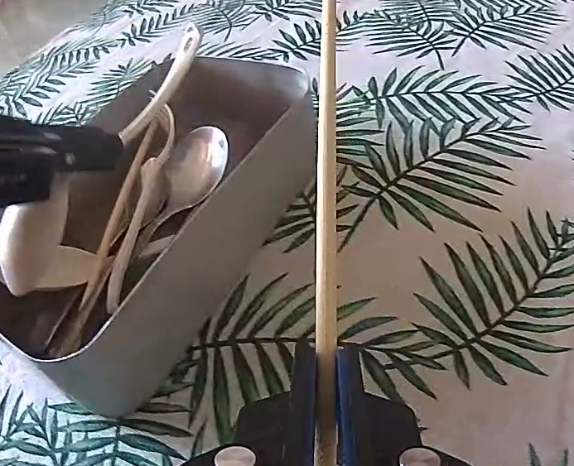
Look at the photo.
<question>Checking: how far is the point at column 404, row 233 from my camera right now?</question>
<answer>0.255m</answer>
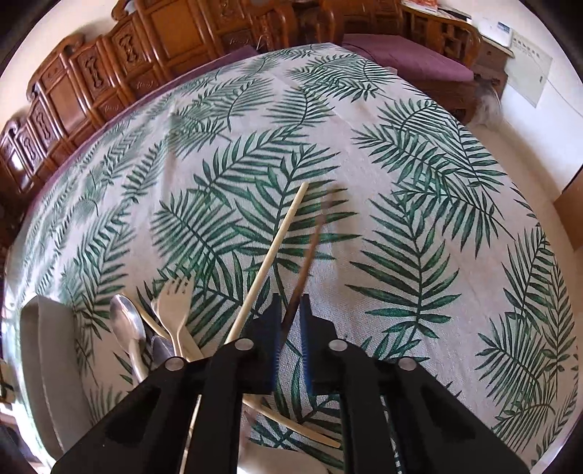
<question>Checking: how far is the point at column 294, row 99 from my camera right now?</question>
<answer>0.234m</answer>
